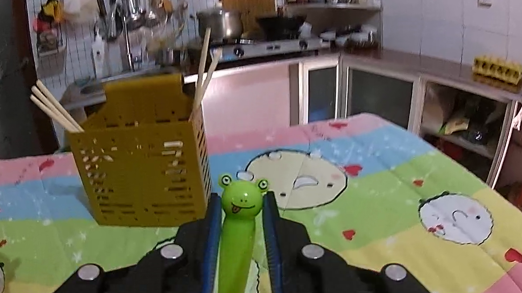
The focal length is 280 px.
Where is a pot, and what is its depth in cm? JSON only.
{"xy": [223, 23], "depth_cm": 134.0}
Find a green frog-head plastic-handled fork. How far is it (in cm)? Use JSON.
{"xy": [240, 196], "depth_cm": 11.6}
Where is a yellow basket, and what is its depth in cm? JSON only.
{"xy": [139, 154], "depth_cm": 27.5}
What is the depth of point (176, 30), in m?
1.574
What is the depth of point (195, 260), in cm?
7.5
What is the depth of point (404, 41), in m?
1.651
